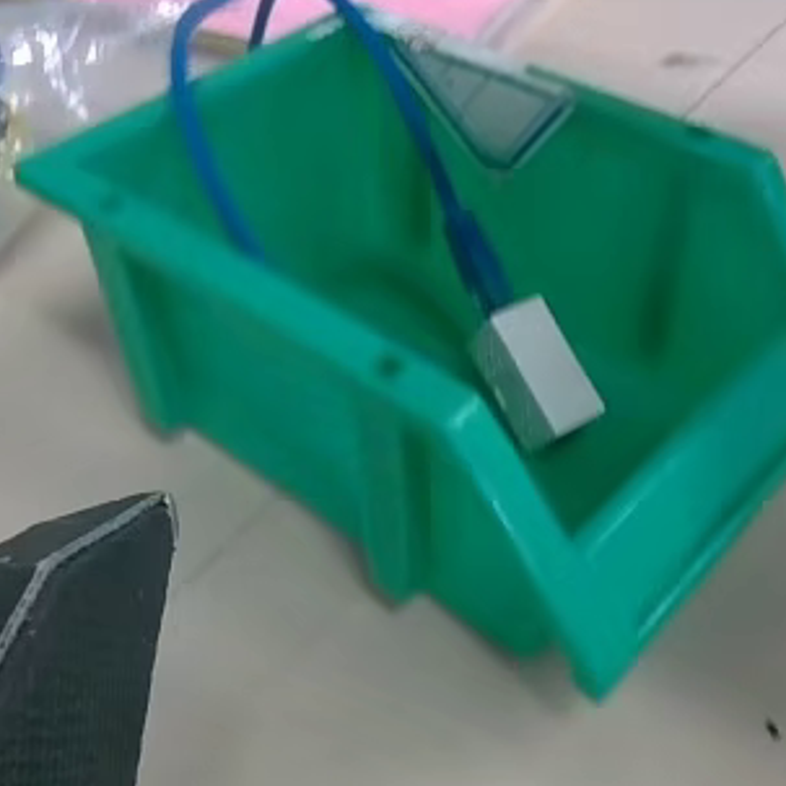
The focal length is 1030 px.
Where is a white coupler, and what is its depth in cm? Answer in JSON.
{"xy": [533, 377], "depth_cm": 23.6}
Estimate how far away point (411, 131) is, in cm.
26.3
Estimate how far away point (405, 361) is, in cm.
17.4
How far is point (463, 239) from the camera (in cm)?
26.2
